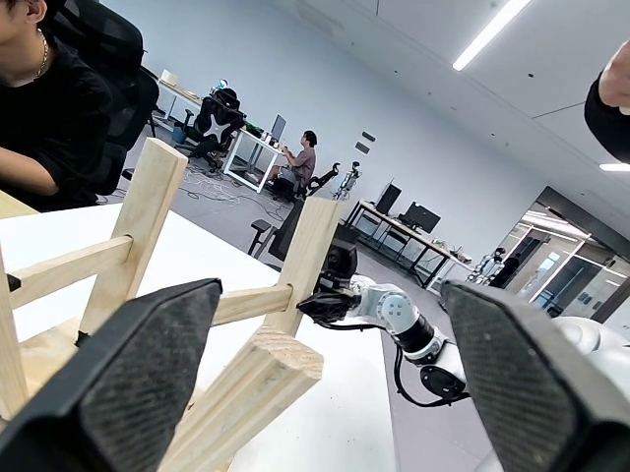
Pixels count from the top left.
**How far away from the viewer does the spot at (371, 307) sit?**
About 17.2 in.

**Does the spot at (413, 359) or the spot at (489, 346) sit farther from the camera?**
The spot at (413, 359).

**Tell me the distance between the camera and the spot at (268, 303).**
About 13.7 in.

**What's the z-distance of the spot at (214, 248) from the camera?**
About 29.7 in.

